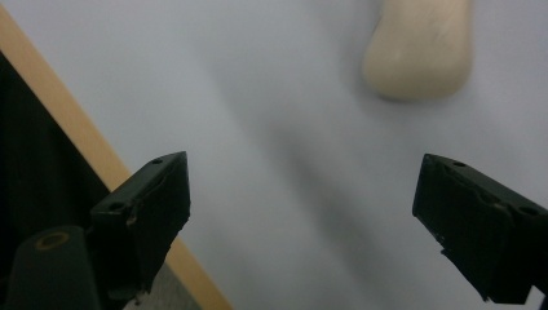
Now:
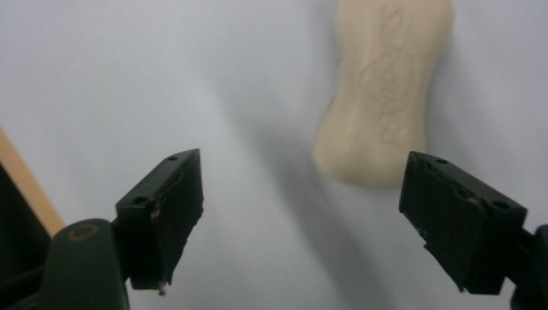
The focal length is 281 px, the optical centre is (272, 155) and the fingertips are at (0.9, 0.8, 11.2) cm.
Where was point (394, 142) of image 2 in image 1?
[446, 45]
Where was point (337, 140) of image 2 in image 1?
[388, 51]
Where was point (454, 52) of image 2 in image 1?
out of view
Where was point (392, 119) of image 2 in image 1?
[442, 24]
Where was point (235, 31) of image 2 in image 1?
out of view
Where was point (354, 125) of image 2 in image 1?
[407, 31]
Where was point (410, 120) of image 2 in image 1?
[459, 25]
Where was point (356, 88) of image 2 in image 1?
out of view
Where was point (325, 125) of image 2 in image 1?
[372, 43]
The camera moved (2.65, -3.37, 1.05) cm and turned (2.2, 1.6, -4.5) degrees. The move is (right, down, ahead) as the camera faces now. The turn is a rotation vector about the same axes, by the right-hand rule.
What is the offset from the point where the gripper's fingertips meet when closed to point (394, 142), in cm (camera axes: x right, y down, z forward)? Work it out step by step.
In image 1: (446, 45)
Lens distortion: small
Corrected for the turn = (446, 45) rotated by (-2.2, -1.6, 4.5) degrees = (441, 72)
Parallax in y = 72 − 142 = -70 px
Pixels from centre = 72 − 155 = -83 px
Depth = (focal length × move down − pixels from centre × move ahead) ÷ parallax = (281 × (-3.37) − (-83) × 1.05) ÷ (-70) = (-946.97 − (-87.15)) ÷ (-70) = -859.82 ÷ (-70) = 12.3 cm
Right of the camera = (x − centre x) × depth ÷ focal length = (394 − 272) × 12.3 ÷ 281 = 5.3 cm
Down from the camera = (y − centre y) × depth ÷ focal length = (142 − 155) × 12.3 ÷ 281 = -0.6 cm
From the fingertips = (right, down, depth) − fingertips = (5.3, -0.6, 12.3) − (0.9, 0.8, 11.2) = (4.4, -1.4, 1.1) cm
Between the fingers? maybe
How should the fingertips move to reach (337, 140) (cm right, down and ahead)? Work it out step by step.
In image 1: (388, 51)
Lens distortion: small
Corrected for the turn = (388, 51) rotated by (-2.2, -1.6, 4.5) degrees = (385, 73)
Parallax in y = 73 − 140 = -67 px
Pixels from centre = 73 − 155 = -82 px
Depth = (focal length × move down − pixels from centre × move ahead) ÷ parallax = (281 × (-3.37) − (-82) × 1.05) ÷ (-67) = (-946.97 − (-86.1)) ÷ (-67) = -860.87 ÷ (-67) = 12.8 cm
Right of the camera = (x − centre x) × depth ÷ focal length = (337 − 272) × 12.8 ÷ 281 = 3.0 cm
Down from the camera = (y − centre y) × depth ÷ focal length = (140 − 155) × 12.8 ÷ 281 = -0.7 cm
From the fingertips = (right, down, depth) − fingertips = (3.0, -0.7, 12.8) − (0.9, 0.8, 11.2) = (2.1, -1.5, 1.6) cm
Between the fingers? no
